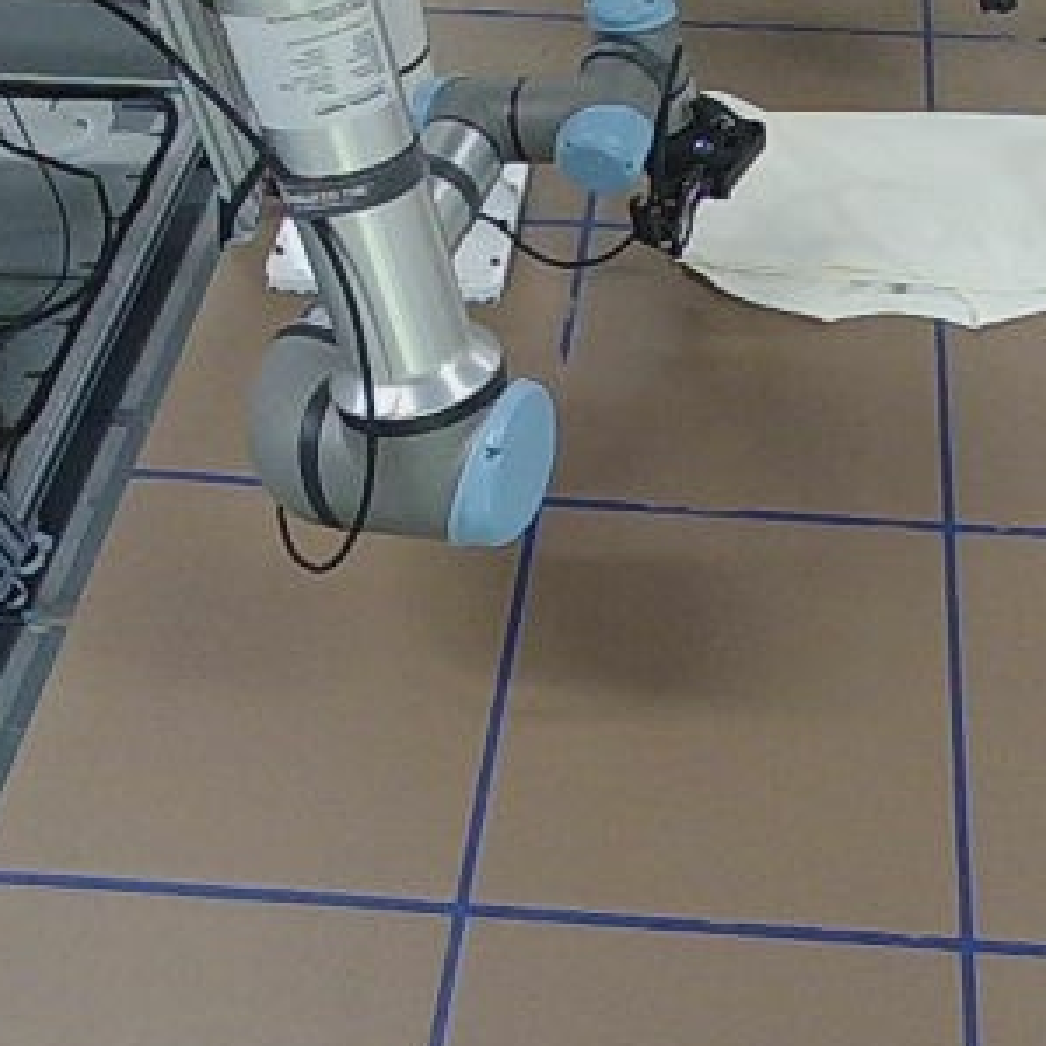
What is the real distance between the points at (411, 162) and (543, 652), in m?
0.514
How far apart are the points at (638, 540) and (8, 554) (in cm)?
140.3
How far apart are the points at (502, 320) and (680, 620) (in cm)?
42.9
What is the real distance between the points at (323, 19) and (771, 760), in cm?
66.9
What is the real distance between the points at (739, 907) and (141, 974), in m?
0.463
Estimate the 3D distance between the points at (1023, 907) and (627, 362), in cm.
67.4
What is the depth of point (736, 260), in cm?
144.1
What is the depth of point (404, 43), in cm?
126.3
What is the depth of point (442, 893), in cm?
103.1
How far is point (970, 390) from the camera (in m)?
1.344
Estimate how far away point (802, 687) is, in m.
1.137
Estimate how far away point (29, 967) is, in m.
0.996
